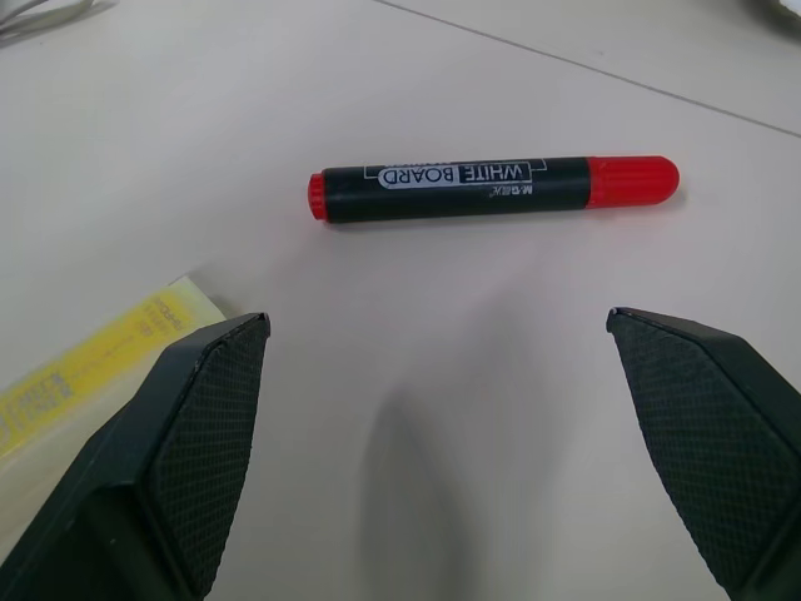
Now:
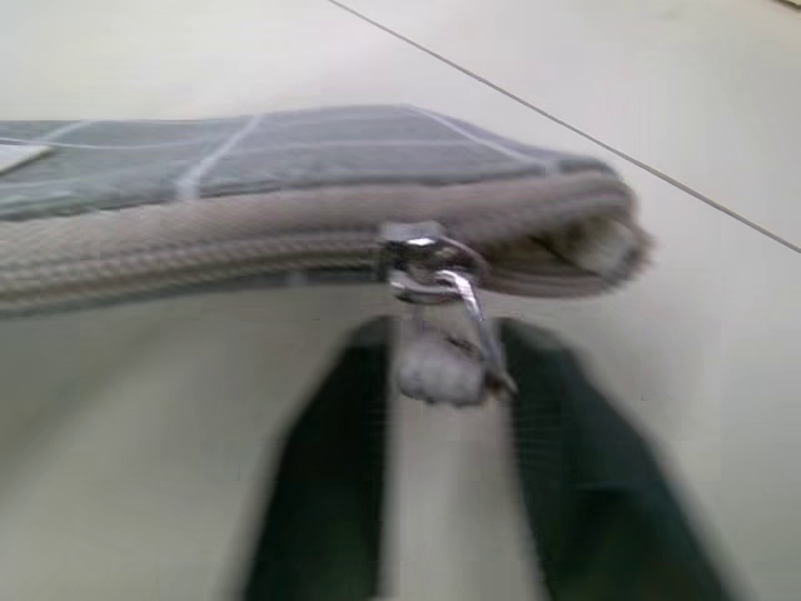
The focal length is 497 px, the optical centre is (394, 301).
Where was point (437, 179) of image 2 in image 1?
out of view
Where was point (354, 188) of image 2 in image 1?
out of view
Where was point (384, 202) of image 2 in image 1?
out of view
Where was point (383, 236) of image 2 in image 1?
out of view
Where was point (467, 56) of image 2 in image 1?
out of view
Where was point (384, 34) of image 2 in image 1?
out of view
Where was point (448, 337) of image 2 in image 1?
out of view
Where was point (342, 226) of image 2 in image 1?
out of view
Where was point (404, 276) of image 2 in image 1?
out of view
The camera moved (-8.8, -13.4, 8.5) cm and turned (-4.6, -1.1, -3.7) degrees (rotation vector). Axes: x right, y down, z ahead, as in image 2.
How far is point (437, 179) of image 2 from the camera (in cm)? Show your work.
Same point in image 1: out of view, so can't triangulate
Depth by eye ≈ 8.4 cm
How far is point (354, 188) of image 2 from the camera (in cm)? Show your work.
Same point in image 1: out of view, so can't triangulate
Depth by eye ≈ 7.8 cm
